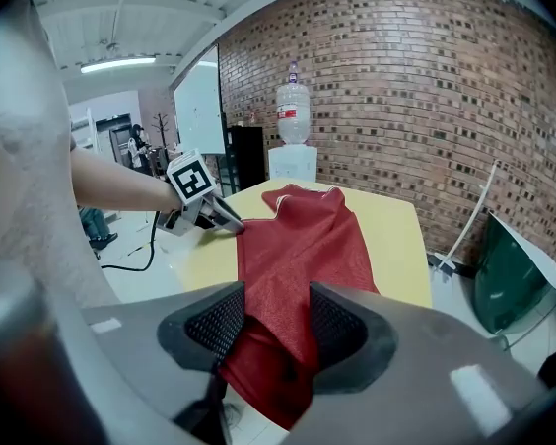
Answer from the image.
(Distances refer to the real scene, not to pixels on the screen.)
Input: The point at x=171, y=97 to the point at x=291, y=122, how far? Roughly is fine.
Output: 354 cm
Input: The point at x=315, y=204 to the point at x=287, y=126, how far? Roughly is fine.
Output: 93 cm
Input: The point at x=200, y=226 to the point at x=180, y=85, how far? Roughly is fine.
Output: 193 cm
